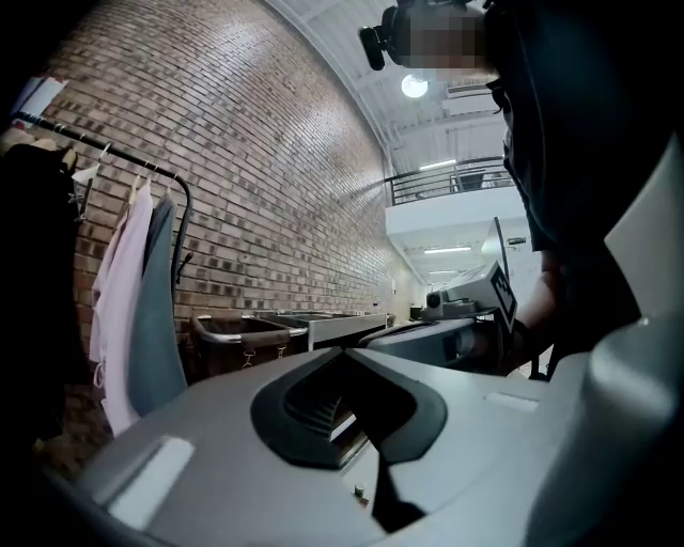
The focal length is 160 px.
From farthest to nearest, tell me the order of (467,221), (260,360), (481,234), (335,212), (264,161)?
(481,234) → (467,221) → (335,212) → (264,161) → (260,360)

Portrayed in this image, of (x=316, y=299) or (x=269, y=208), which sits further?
(x=316, y=299)

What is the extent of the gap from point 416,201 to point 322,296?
9.008ft

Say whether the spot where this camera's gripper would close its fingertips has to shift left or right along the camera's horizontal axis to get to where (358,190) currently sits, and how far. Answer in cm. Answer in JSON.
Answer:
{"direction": "right", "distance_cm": 23.4}

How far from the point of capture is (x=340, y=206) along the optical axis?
65.67 inches

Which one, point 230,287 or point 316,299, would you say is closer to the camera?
point 230,287

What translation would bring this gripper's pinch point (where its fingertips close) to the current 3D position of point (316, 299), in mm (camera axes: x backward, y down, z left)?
(-1156, 169, 203)

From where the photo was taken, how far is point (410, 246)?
12.164 feet

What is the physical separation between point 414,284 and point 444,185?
3.407m

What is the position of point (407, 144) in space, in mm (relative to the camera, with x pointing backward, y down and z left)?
(-3674, -3610, -1880)

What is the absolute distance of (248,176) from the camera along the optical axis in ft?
2.626

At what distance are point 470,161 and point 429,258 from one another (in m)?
2.743

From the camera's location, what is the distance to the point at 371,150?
9.525ft

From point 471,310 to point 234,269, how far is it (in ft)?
2.990

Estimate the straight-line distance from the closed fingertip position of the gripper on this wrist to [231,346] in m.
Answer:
0.391

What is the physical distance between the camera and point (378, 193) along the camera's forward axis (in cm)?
290.9

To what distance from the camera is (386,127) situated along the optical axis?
10.896 ft

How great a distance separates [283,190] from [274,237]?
365 mm

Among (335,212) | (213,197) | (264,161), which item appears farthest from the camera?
(335,212)

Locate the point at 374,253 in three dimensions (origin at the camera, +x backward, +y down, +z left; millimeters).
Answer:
(-2450, -283, -515)

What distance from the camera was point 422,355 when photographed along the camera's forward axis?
4.38 inches

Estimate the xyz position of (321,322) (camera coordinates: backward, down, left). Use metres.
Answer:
(-0.579, 0.186, 0.074)

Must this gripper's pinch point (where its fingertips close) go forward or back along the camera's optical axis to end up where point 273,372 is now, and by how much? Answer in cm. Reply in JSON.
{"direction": "back", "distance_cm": 3.7}

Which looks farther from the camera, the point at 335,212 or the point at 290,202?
the point at 335,212

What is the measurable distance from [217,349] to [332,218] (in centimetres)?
142.9

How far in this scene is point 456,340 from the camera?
0.119 meters

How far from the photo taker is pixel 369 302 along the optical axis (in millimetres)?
2160
